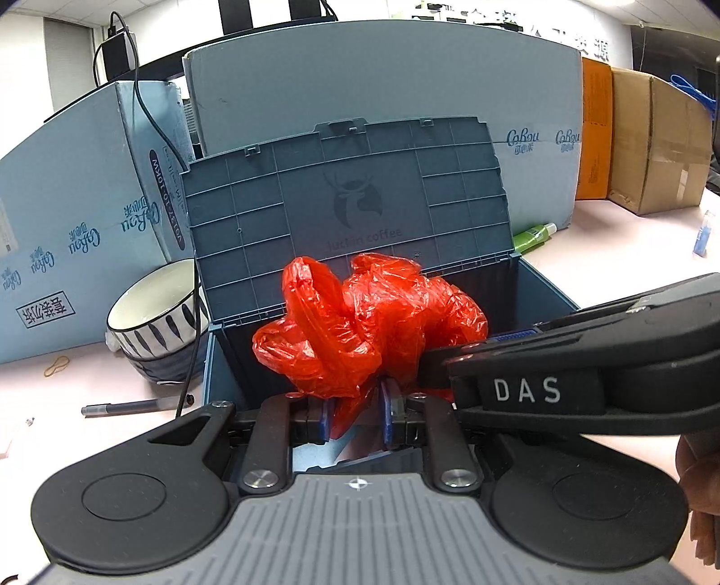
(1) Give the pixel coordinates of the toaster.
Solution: not in view
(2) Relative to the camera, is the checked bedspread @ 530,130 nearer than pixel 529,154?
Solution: not in this picture
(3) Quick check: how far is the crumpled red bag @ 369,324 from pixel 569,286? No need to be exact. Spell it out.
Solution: thirty-one centimetres
